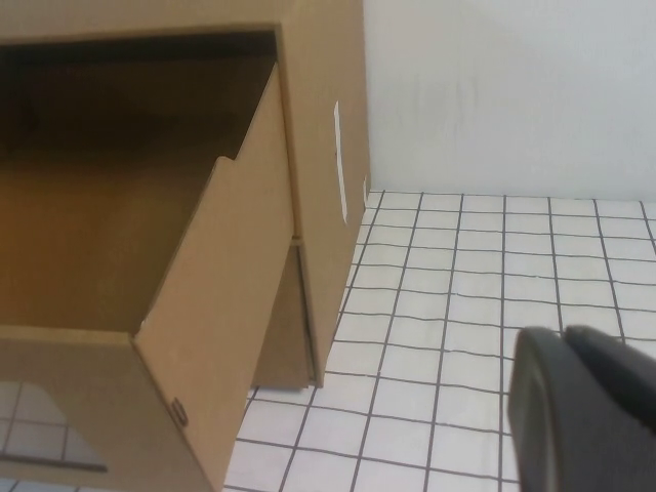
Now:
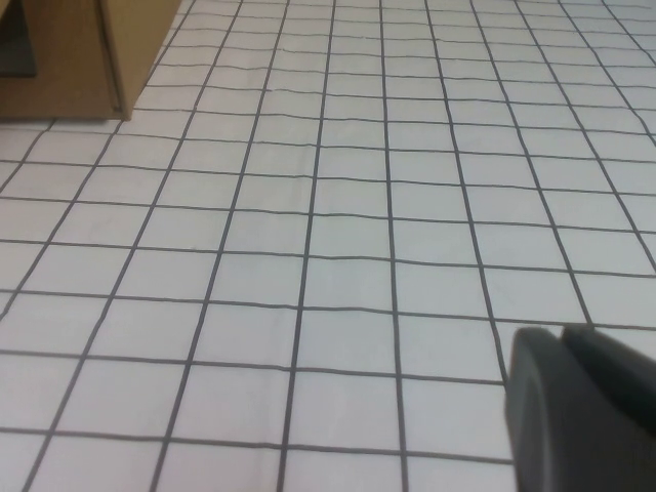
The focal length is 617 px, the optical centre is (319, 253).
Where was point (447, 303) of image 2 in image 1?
out of view
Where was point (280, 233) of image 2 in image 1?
out of view
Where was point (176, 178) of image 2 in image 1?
[367, 470]
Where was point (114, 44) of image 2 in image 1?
[315, 335]
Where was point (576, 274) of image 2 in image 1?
out of view
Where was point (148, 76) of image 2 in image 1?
[335, 328]
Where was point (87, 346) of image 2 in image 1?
out of view
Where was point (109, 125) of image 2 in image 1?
[304, 394]
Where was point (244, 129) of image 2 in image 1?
[426, 405]
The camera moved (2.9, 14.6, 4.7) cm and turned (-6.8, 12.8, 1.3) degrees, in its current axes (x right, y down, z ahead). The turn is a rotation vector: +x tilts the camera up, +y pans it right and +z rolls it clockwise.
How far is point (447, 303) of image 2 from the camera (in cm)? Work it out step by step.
In image 1: out of view, so can't triangulate
Depth by eye ≈ 31.5 cm
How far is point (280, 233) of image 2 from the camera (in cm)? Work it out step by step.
In image 1: out of view, so can't triangulate
Depth by eye ≈ 35.4 cm
